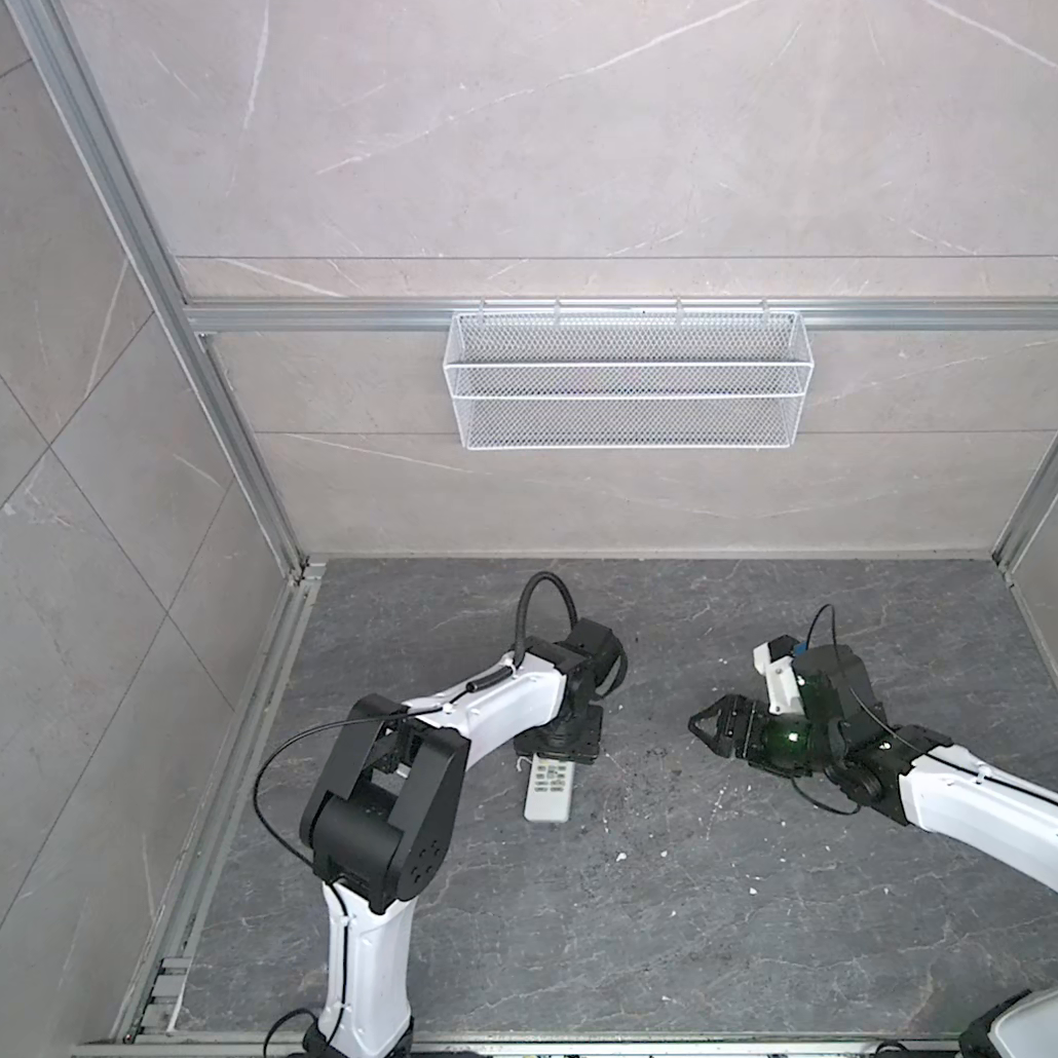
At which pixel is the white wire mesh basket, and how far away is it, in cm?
(521, 390), 89.6 cm
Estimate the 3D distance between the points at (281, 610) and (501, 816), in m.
0.560
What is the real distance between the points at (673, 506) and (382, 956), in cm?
79.8
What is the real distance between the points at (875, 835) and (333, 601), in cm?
86.3
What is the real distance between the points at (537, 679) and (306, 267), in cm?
60.5
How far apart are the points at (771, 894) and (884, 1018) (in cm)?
16.8
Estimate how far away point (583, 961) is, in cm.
83.5
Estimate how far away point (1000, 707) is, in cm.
105.7
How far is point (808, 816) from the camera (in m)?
0.950
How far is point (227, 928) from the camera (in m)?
0.859
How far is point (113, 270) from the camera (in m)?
0.848
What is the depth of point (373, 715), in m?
0.550
